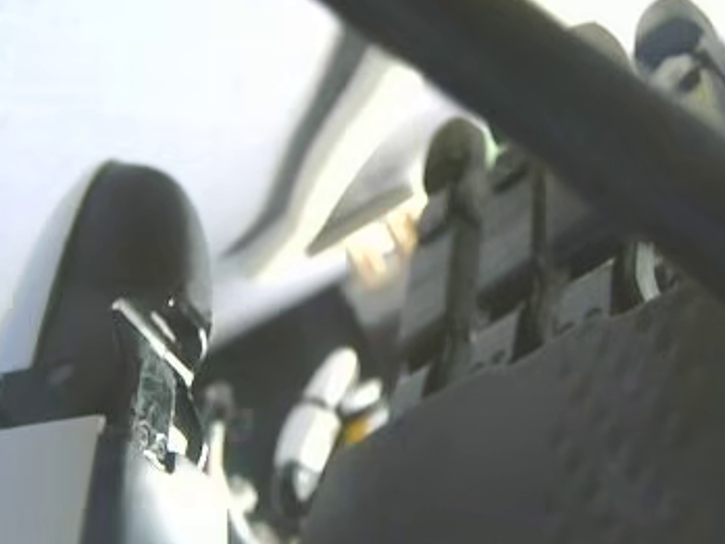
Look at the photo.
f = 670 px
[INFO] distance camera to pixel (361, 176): 40.7 centimeters
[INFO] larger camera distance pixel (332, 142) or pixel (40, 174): pixel (332, 142)
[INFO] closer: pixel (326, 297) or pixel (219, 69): pixel (219, 69)
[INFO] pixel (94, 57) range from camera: 18.4 centimeters
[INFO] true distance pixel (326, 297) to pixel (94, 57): 59.8 centimeters
